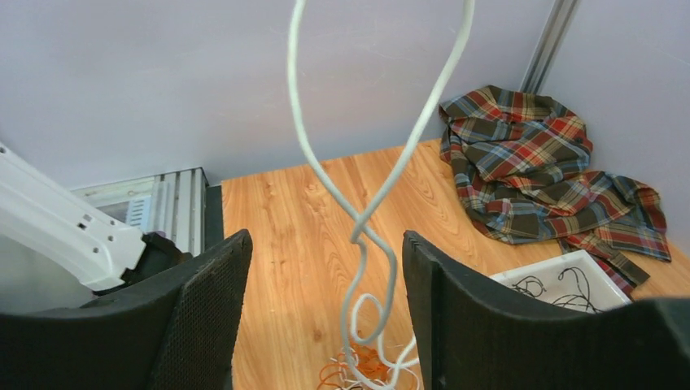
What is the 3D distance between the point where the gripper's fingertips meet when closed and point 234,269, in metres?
0.042

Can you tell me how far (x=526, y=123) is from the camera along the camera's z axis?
2.261 feet

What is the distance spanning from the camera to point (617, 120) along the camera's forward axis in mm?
610

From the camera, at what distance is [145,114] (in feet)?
1.985

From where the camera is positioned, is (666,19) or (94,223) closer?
(94,223)

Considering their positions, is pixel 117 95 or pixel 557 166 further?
pixel 557 166

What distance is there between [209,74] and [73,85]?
20.4cm

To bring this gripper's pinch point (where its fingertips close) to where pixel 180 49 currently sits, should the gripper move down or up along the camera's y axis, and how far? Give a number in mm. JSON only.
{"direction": "up", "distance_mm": 245}

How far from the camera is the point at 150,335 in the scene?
69mm

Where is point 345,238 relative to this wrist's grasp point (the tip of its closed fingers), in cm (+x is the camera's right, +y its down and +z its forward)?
(1.2, 5.7, 43.8)

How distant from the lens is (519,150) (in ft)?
2.082

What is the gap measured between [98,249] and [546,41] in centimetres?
82.5

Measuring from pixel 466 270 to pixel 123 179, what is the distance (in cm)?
75.0

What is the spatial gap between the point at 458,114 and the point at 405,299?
408mm

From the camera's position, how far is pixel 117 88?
0.562 meters

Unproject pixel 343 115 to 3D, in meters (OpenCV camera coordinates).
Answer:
(0.004, -0.157, 0.711)

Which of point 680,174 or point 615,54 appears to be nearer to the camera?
point 680,174

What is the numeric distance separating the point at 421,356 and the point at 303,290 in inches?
16.69

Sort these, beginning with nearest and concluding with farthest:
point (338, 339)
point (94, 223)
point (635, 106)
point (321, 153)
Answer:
point (94, 223)
point (338, 339)
point (635, 106)
point (321, 153)

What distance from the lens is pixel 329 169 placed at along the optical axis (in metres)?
0.700

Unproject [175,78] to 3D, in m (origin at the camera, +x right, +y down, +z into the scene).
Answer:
(-0.274, -0.189, 0.573)

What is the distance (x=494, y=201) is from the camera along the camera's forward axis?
23.52 inches

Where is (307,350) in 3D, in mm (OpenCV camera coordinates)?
(-46, 208, 460)

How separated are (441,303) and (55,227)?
1.199ft

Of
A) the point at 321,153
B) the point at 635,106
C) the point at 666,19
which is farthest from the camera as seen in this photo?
the point at 321,153

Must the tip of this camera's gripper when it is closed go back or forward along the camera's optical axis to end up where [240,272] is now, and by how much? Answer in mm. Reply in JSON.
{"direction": "back", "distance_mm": 19}

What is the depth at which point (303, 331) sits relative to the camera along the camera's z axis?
0.479m
